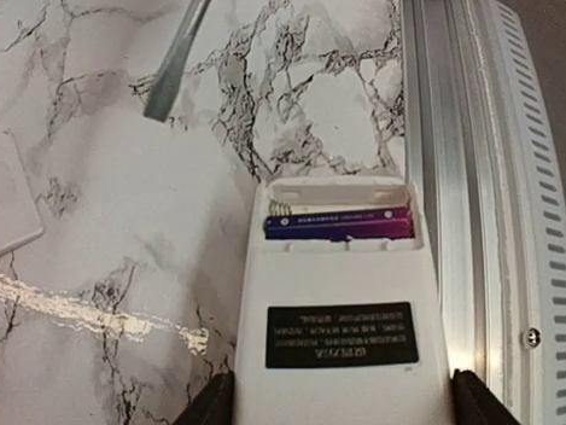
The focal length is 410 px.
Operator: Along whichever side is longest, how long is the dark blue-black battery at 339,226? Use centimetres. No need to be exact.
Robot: I'd put the dark blue-black battery at 339,226 at 4 centimetres.
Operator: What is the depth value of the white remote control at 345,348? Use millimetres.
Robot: Maybe 92 millimetres.
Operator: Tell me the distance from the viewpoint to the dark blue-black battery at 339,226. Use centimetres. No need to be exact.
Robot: Around 12 centimetres.
